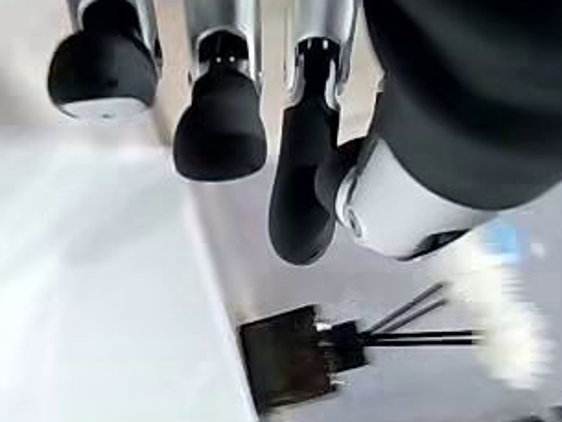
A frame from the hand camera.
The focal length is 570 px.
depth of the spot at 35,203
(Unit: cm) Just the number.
15.6
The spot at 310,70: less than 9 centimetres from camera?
no
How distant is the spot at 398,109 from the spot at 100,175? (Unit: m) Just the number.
0.143
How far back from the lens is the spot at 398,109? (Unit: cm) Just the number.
7.6
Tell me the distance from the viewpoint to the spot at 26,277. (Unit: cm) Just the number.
15.0
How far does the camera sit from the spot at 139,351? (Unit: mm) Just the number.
212
